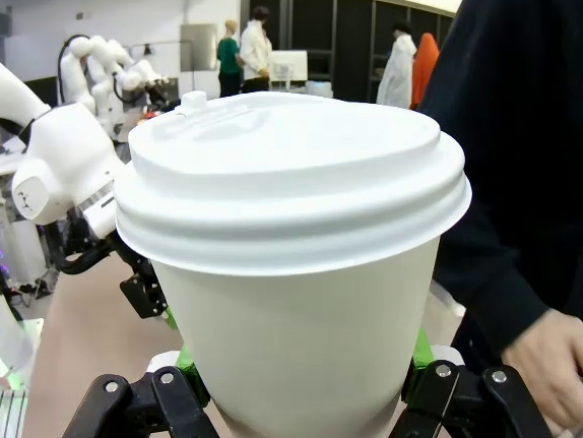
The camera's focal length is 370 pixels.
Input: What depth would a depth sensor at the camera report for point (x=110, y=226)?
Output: 39.2 cm.
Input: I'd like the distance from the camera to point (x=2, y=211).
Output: Roughly 171.3 cm.
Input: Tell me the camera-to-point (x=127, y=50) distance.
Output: Somewhere near 481.3 cm.
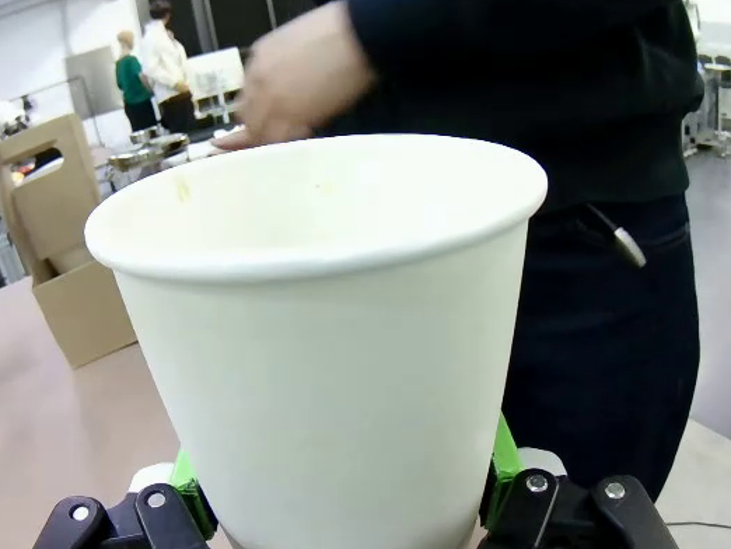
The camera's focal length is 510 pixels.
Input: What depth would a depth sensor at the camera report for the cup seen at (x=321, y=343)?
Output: 6.6 cm.
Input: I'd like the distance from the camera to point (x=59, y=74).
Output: Roughly 452.3 cm.
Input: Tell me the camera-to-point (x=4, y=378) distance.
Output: Somewhere near 42.3 cm.
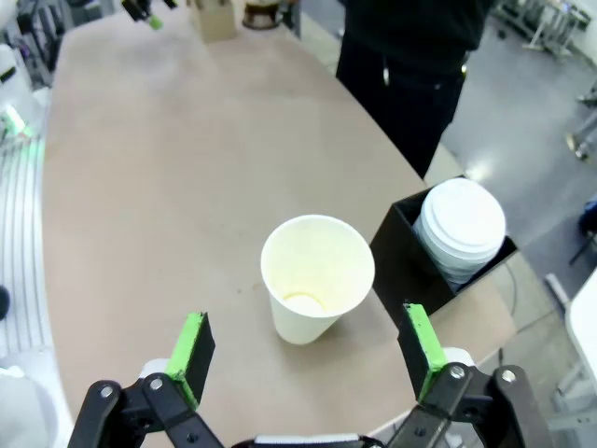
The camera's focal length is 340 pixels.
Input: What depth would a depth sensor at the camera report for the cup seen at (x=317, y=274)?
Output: 34.3 cm.
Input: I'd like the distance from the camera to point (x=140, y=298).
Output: Roughly 39.4 cm.
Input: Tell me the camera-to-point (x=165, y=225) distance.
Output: Somewhere near 44.9 cm.
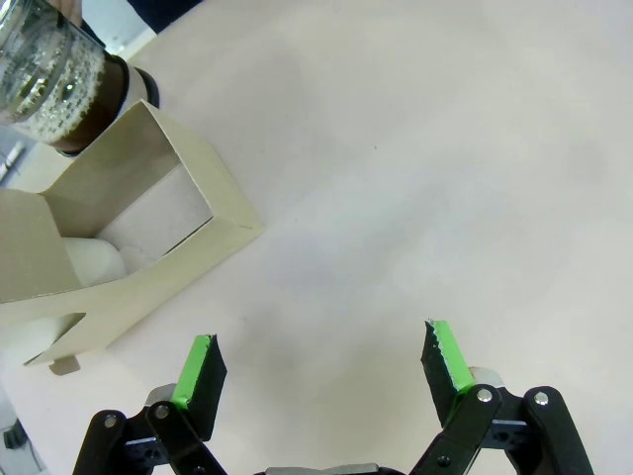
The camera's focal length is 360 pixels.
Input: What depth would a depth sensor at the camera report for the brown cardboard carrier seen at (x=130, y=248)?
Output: 26.2 cm.
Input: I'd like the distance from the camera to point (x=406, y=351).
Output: Roughly 23.0 cm.
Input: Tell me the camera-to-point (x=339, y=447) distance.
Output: Somewhere near 23.0 cm.
